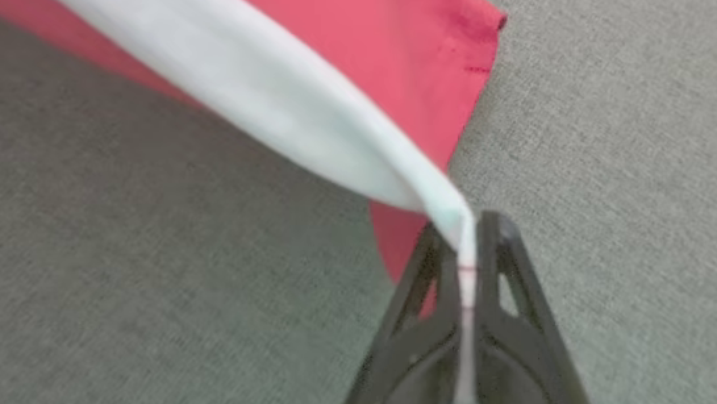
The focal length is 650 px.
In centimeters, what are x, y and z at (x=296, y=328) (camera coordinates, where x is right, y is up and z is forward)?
(-1.6, -3.3, 17.4)

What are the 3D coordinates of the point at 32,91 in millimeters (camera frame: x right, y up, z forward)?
(-88, 30, 191)

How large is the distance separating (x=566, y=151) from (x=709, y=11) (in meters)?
0.11

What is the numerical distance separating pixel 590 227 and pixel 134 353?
132 mm

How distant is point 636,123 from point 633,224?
0.131 feet

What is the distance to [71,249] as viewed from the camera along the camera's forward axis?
0.578ft

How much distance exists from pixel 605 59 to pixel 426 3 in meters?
0.07

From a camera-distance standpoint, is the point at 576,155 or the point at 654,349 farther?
the point at 576,155

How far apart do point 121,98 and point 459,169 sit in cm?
9.8

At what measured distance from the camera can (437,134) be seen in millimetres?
192

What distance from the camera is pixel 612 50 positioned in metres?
0.23

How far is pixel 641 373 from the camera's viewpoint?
17.9cm

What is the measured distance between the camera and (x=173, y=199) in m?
0.18

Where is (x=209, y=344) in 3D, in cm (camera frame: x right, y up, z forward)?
(-3.6, -3.5, 17.1)

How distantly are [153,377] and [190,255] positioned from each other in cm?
3.1

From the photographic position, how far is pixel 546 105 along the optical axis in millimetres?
211

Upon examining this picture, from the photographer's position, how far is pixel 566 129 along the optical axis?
8.22 inches

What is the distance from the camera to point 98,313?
171mm

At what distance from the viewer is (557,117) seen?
210mm
